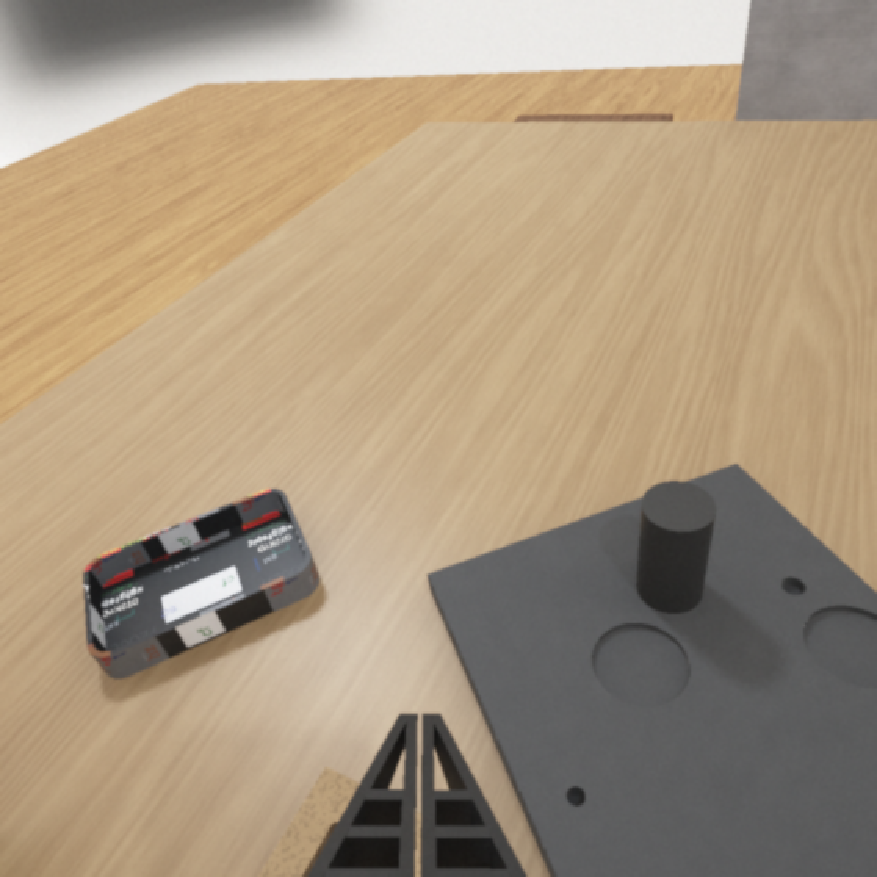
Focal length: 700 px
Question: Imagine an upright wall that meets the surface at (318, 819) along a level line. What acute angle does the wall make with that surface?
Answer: 90 deg

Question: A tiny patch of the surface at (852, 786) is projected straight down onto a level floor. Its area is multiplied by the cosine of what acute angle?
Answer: 0 deg

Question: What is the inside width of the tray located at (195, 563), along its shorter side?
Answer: 3 inches

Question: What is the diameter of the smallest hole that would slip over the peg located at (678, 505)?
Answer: 1 inch

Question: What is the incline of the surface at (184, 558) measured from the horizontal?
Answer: 1 deg

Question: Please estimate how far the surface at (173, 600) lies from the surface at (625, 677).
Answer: 9 inches

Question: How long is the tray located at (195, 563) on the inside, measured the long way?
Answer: 4 inches

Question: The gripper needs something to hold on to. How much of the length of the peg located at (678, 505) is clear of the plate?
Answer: 2 inches

